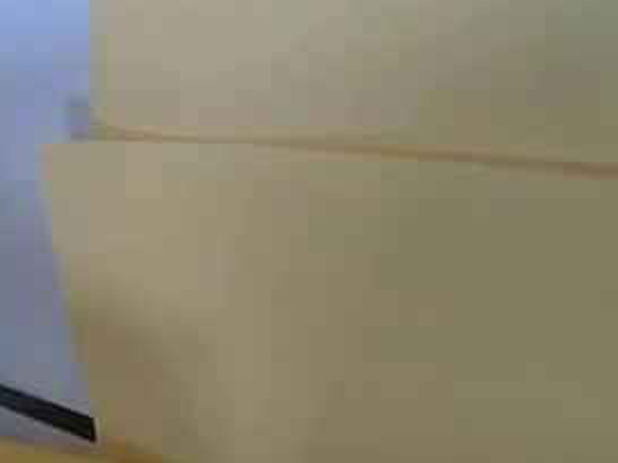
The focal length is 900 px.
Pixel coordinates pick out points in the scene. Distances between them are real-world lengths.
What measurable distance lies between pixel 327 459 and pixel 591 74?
0.047m

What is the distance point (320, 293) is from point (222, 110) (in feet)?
0.072

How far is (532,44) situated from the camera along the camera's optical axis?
77 millimetres

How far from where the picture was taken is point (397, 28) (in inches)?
3.30

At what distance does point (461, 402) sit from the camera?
87 millimetres

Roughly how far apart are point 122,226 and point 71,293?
1.5 cm

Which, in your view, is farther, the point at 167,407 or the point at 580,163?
the point at 167,407

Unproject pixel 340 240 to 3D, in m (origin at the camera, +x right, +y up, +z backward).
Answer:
(0.003, -0.001, -0.091)

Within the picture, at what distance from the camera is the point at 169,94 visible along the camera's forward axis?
0.101 m

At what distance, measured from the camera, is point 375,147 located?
0.087 meters

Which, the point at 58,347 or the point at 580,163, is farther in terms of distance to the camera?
the point at 58,347

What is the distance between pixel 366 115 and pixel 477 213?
0.56 inches

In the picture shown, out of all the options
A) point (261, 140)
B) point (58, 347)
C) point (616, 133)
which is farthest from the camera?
point (58, 347)

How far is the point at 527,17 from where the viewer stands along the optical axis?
77 mm

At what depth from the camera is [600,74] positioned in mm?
75

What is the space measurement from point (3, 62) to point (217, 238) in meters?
0.041

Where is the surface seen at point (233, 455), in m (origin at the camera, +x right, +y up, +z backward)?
(-0.009, -0.027, -0.106)

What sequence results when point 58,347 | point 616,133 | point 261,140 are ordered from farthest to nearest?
point 58,347 → point 261,140 → point 616,133

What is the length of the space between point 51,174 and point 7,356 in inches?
1.29

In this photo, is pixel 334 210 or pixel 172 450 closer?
pixel 334 210

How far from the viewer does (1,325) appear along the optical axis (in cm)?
13.0

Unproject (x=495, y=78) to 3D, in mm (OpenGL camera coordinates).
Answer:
(15, 13, -80)

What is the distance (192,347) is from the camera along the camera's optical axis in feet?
0.348
